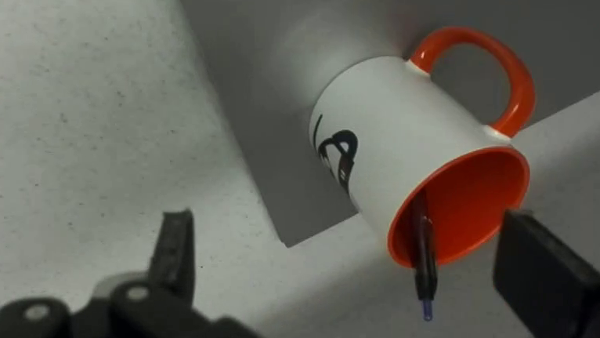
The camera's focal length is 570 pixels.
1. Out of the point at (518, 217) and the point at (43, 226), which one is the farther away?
The point at (43, 226).
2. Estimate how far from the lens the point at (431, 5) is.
0.353 metres.
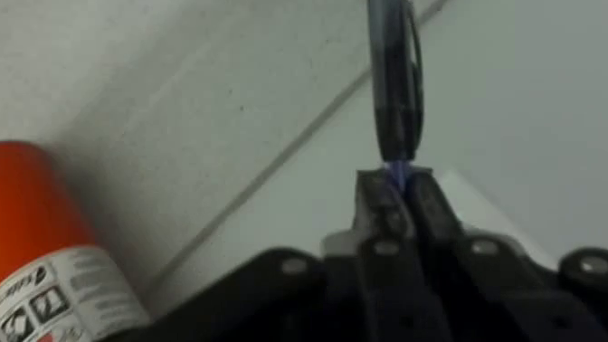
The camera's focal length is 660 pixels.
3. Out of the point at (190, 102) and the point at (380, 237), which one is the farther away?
The point at (190, 102).
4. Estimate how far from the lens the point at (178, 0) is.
0.402 metres.
